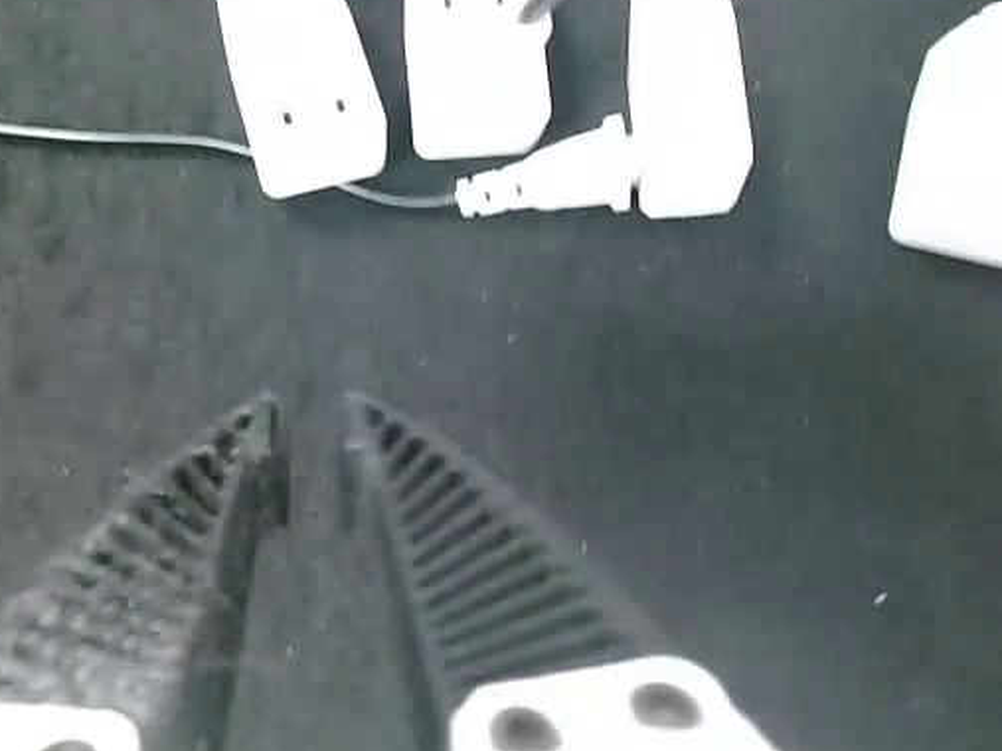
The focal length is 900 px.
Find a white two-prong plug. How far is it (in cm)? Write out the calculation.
Location: (552, 194)
Endpoints: (497, 214), (635, 155)
Size in the image = sqrt((635 - 497)^2 + (214 - 155)^2) = 150 px
Physical size: about 3.3 cm
Depth = focal length * physical size / size in the image = 900 * 3.3 / 150 = 19.8 cm
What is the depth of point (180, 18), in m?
0.221
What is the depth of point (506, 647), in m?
0.084
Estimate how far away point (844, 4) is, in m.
0.208
